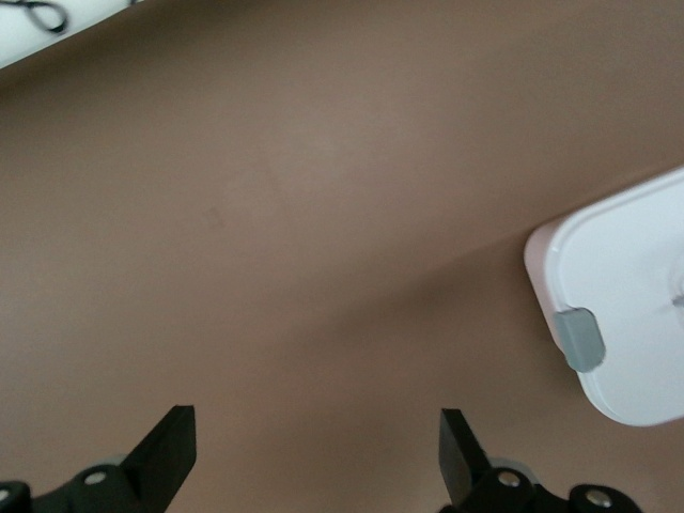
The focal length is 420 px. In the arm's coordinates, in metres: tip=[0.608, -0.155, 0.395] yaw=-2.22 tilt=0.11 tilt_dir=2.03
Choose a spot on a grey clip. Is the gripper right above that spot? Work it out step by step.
Grey clip: pixel (583, 344)
Spot straight below the gripper: (352, 252)
Gap right in the image ≈ 0.236 m
Gap up in the image ≈ -0.072 m
Image right, in the arm's axes = (cos(yaw), sin(yaw)) = (cos(-2.22), sin(-2.22)) = (-0.605, -0.797)
Image up, in the arm's axes = (-sin(yaw), cos(yaw)) = (0.797, -0.605)
Move = gap right × image right + gap up × image up = 0.236 × (-0.605, -0.797) + (-0.072) × (0.797, -0.605) = (-0.200, -0.145) m
Target = tip + move = (0.608, -0.155) + (-0.200, -0.145) = (0.408, -0.300) m
Length of the move = √((-0.200)² + (-0.145)²) = 0.247 m
Lined up (within 0.02 m)? 0.247 ≥ 0.02, so no
